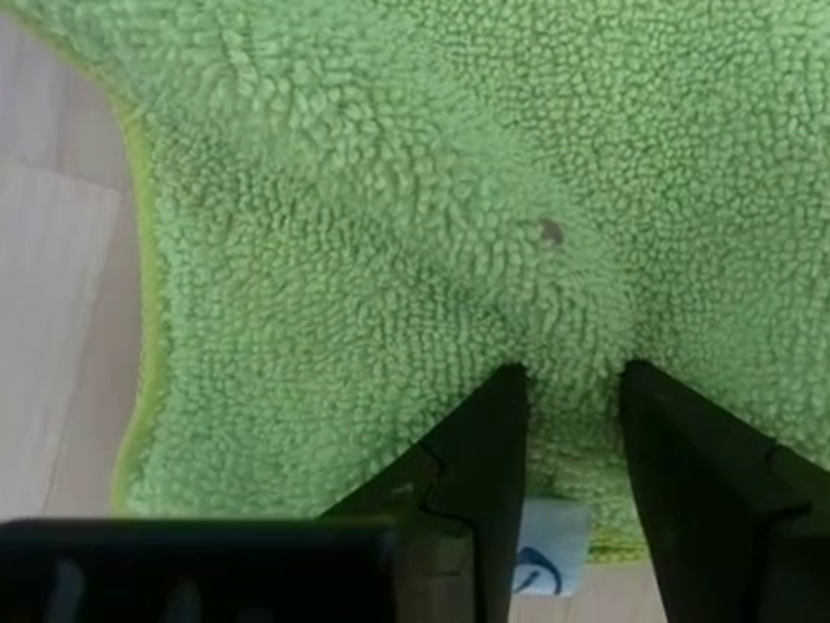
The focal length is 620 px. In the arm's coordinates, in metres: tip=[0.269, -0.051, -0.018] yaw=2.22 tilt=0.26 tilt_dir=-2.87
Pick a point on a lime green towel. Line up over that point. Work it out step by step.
Lime green towel: pixel (565, 323)
Going straight down, the gripper lands at: (566, 392)
Error right in the image: about -0.001 m
Error up in the image: about 0.013 m
Image right, in the arm's axes = (cos(yaw), sin(yaw)) = (cos(2.22), sin(2.22)) = (-0.605, 0.797)
Image up, in the arm's axes = (-sin(yaw), cos(yaw)) = (-0.797, -0.605)
Move = error right * image right + error up * image up = -0.001 * (-0.605, 0.797) + 0.013 * (-0.797, -0.605) = (-0.010, -0.009) m
New position = tip + move = (0.269, -0.051) + (-0.010, -0.009) = (0.259, -0.060) m
Length of the move = sqrt((-0.010)^2 + (-0.009)^2) = 0.013 m
Lined up before the move (within 0.02 m)? 0.013 < 0.02, so yes
